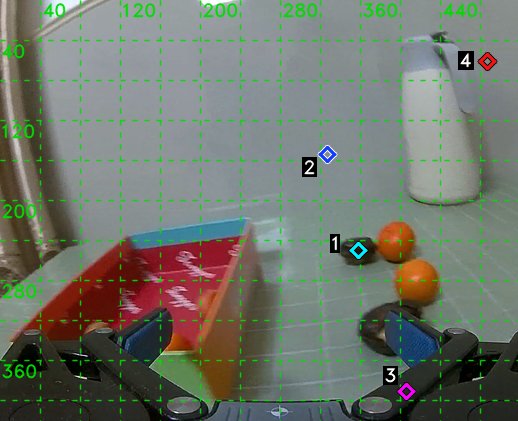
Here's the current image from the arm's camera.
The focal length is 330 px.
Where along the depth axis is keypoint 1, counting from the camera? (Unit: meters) approximately 0.318 metres
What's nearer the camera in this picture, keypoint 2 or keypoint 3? keypoint 3
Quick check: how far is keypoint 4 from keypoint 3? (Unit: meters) approximately 0.665 metres
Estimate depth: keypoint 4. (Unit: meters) approximately 0.470 metres
